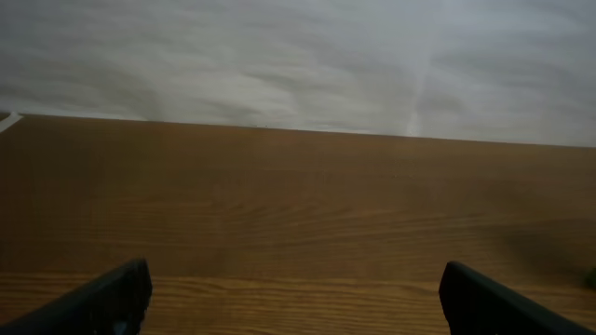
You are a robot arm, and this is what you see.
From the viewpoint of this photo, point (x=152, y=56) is 56.3cm away.
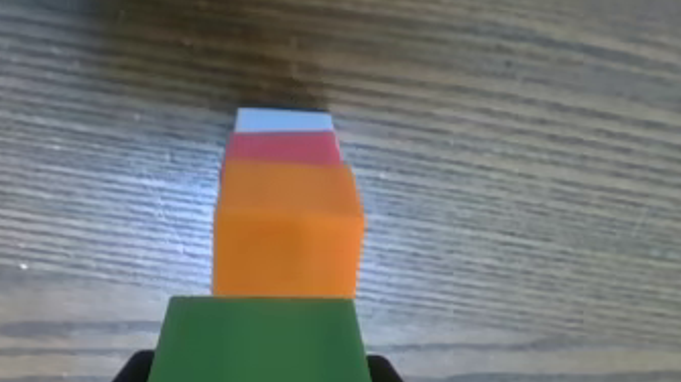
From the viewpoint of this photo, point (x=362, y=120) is 18.8cm away.
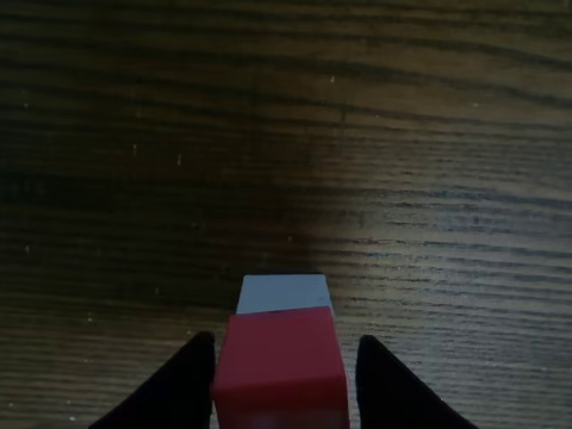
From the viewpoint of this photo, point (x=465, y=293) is 12.6cm away.
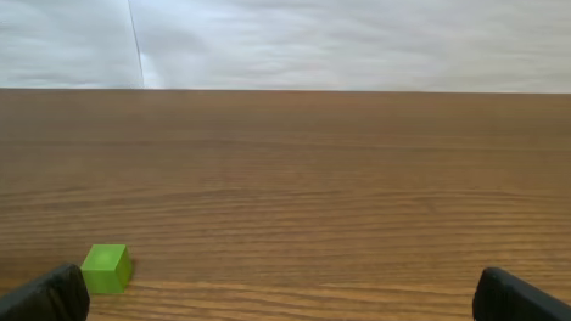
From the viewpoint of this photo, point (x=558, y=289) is 30.7cm away.
